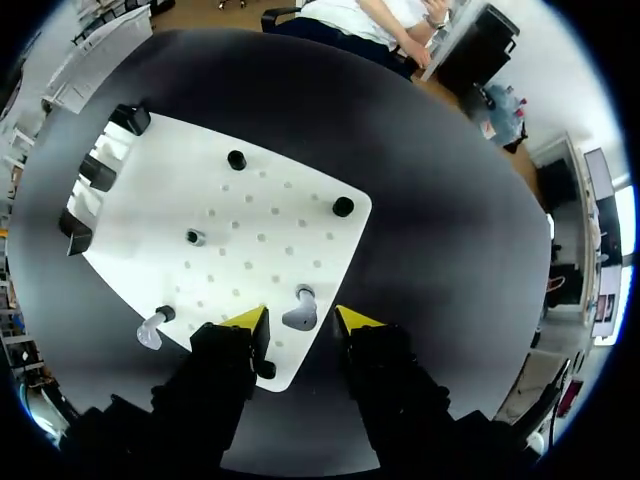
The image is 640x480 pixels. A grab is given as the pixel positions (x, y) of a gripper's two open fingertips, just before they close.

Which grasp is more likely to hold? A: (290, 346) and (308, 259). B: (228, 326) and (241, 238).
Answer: A

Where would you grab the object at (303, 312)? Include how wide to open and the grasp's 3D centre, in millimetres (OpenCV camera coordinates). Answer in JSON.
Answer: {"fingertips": [[265, 312], [329, 295]], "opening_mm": 41, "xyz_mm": [-6, 44, 125]}

